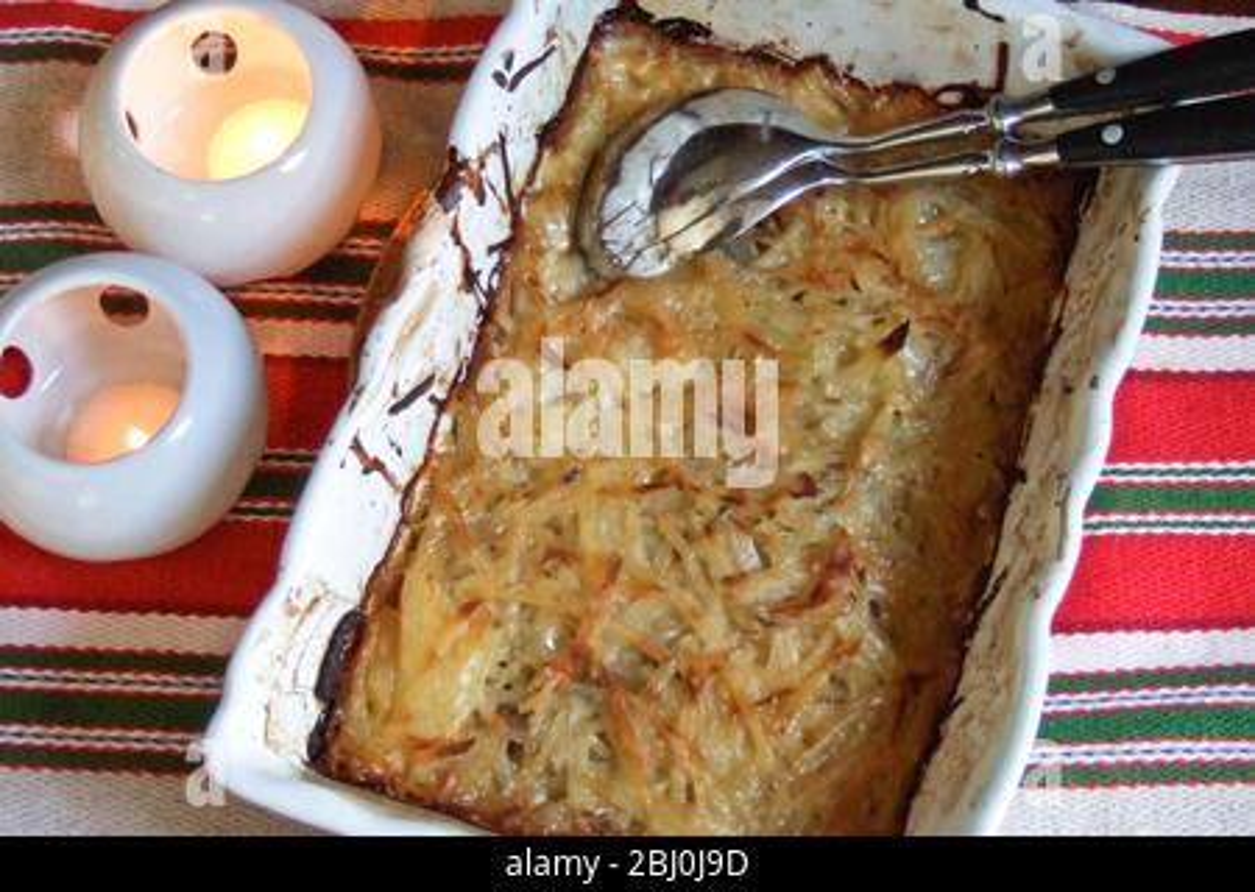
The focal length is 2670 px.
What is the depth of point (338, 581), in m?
0.726
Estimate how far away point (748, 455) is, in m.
0.756
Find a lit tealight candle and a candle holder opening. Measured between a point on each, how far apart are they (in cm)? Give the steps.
Lit tealight candle: at (118, 422), depth ≈ 78.4 cm
Candle holder opening: at (216, 96), depth ≈ 81.9 cm
Offset across the image ≈ 10.3 cm
Depth offset = 81.9 - 78.4 = 3.5 cm
Total distance = √(offset across the image² + depth offset²) = √(10.3² + 3.5²) = 10.9 cm
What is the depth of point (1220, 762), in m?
0.777
